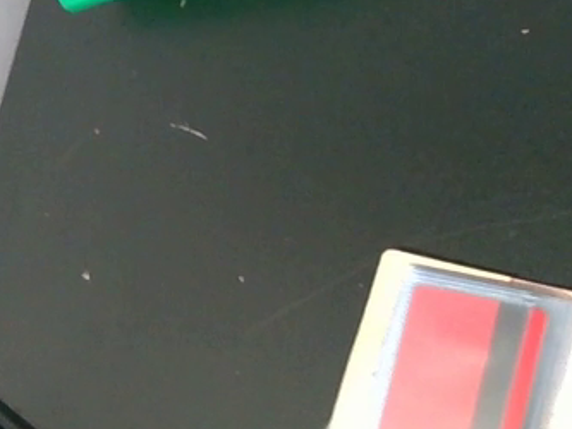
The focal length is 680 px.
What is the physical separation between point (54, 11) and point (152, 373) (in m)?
0.386

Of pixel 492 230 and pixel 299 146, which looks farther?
pixel 299 146

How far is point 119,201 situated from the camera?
17.98 inches

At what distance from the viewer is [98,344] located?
1.416 ft

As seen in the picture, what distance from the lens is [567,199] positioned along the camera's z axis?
253 millimetres

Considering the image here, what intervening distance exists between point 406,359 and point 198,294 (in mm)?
146

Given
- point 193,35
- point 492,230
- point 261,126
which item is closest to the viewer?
point 492,230

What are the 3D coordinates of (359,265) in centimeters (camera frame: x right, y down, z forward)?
(3.3, 2.3, 30.8)

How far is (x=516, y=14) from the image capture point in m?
0.288

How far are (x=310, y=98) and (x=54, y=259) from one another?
25.7cm

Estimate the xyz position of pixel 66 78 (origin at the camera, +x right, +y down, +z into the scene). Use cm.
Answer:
(-18.6, -11.5, 56.4)

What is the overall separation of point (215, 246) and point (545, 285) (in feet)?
0.606

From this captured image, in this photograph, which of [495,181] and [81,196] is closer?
[495,181]

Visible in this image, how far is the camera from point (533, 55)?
0.277 meters

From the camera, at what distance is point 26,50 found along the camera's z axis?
640 mm

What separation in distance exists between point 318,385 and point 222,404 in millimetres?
64

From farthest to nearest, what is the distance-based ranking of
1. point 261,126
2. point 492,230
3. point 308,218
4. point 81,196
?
1. point 81,196
2. point 261,126
3. point 308,218
4. point 492,230

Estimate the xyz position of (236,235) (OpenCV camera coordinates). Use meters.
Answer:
(-0.028, 0.012, 0.368)

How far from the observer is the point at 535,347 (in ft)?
0.781

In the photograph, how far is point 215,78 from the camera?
1.367ft

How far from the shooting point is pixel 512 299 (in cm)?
24.8

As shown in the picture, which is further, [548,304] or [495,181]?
[495,181]

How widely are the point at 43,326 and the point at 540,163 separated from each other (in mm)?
371
